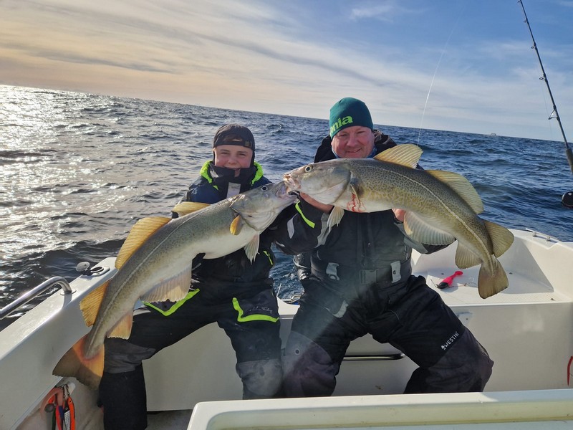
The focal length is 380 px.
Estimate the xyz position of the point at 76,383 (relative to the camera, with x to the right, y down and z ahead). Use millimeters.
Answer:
(-1651, 1324, 2957)

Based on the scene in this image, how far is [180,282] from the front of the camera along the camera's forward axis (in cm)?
292

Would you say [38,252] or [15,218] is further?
[15,218]

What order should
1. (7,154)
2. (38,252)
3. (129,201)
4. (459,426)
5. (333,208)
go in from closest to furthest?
(459,426) < (333,208) < (38,252) < (129,201) < (7,154)

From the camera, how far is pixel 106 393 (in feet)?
9.66

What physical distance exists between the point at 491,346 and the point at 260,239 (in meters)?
2.41

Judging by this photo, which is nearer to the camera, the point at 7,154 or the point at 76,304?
the point at 76,304

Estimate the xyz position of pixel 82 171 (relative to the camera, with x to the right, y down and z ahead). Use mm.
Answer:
(-7502, -1590, 13766)

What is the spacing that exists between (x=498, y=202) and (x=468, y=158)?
43.0 ft

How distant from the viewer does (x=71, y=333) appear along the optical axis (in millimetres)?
2871

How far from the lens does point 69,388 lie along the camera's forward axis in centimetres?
275

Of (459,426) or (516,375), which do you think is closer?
(459,426)

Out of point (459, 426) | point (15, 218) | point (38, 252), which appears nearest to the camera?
point (459, 426)

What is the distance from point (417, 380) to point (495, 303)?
3.82ft

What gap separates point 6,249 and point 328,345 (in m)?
7.07

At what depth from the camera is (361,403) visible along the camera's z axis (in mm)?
1611

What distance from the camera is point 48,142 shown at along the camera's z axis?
20000mm

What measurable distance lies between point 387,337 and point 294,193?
143 centimetres

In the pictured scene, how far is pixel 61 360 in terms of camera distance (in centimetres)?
255

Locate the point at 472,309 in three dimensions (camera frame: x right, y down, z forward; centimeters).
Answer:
(172, 88, 347)

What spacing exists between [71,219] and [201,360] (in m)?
7.14

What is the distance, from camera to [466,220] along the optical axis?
8.75 ft

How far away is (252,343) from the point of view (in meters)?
2.94
